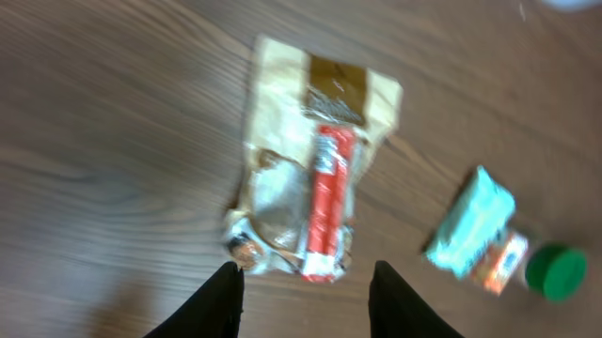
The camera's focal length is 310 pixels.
end effector lateral offset to the green-lidded jar	292 mm right
end effector lateral offset to the teal packet	220 mm right
the green-lidded jar distance from lens	344 mm
fingertip plane to the teal packet	239 mm
